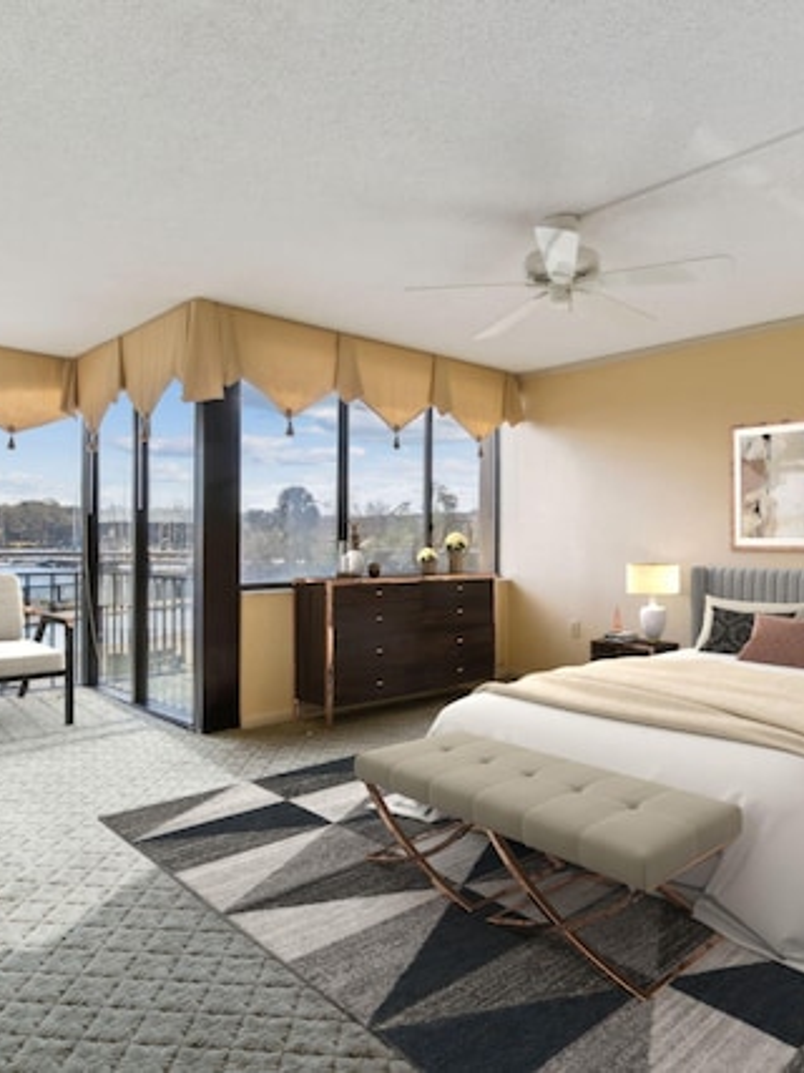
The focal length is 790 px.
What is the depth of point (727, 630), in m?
4.742
